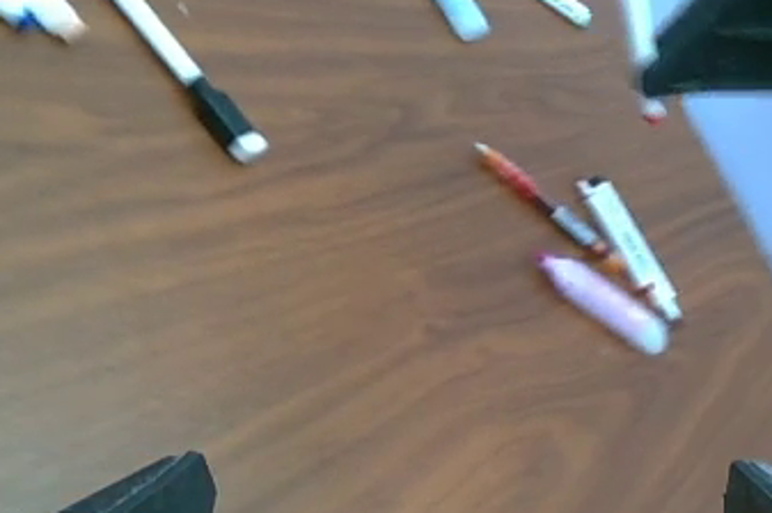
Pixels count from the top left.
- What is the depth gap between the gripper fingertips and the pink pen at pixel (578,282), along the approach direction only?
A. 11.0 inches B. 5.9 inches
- A
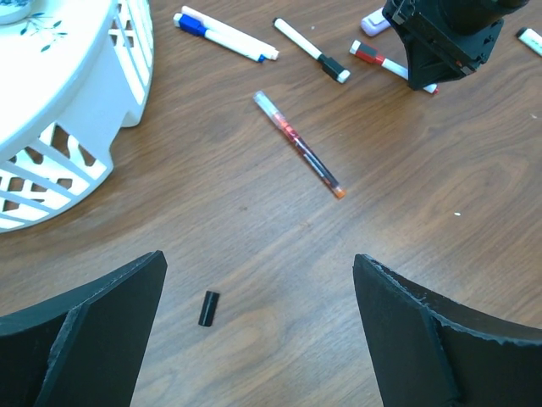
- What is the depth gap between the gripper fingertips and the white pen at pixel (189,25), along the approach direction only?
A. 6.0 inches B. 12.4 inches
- B
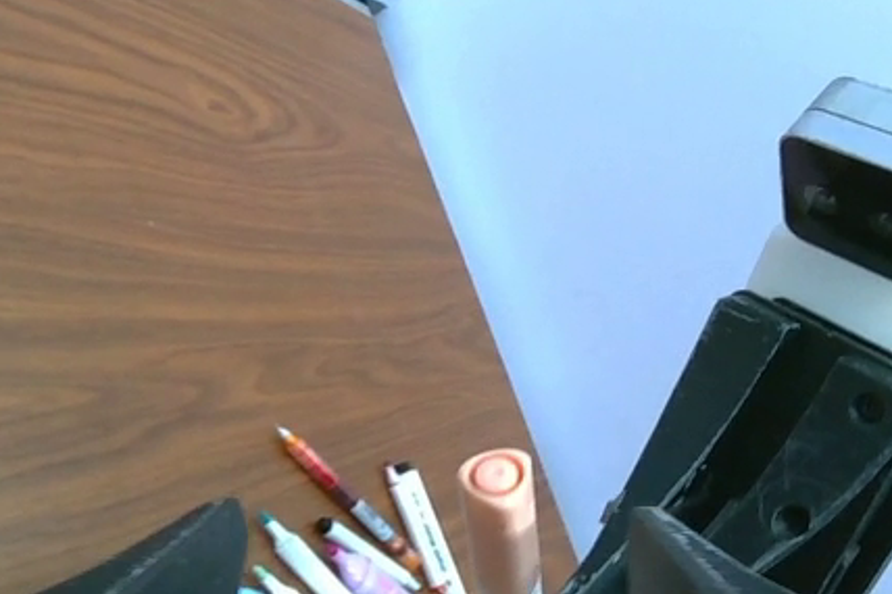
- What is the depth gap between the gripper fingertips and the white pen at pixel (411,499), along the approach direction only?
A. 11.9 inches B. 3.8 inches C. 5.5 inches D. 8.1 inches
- D
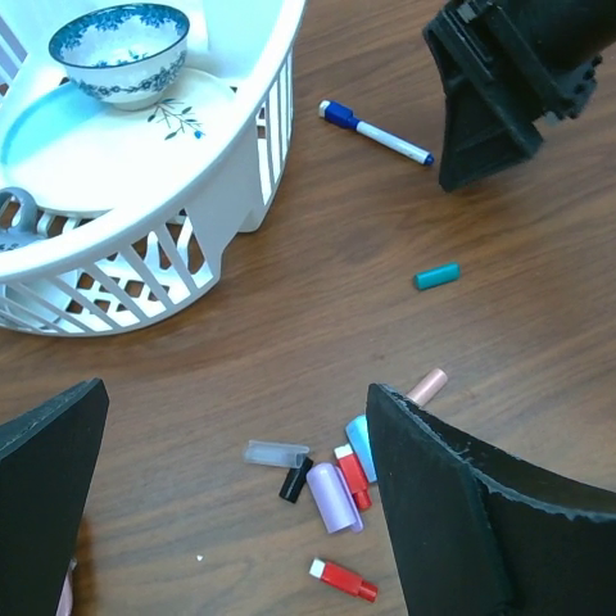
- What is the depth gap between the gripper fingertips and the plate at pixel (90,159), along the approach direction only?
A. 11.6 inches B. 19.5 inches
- A
